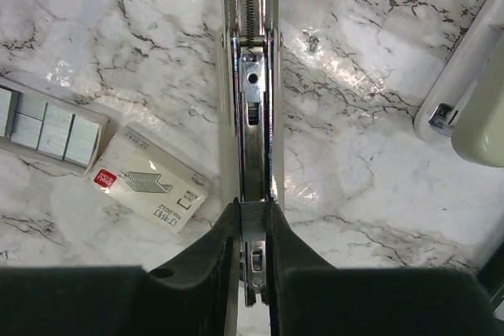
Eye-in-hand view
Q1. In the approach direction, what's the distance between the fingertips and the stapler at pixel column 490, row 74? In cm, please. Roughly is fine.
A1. 4 cm

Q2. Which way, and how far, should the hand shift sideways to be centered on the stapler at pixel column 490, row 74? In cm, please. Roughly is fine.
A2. 10 cm to the right

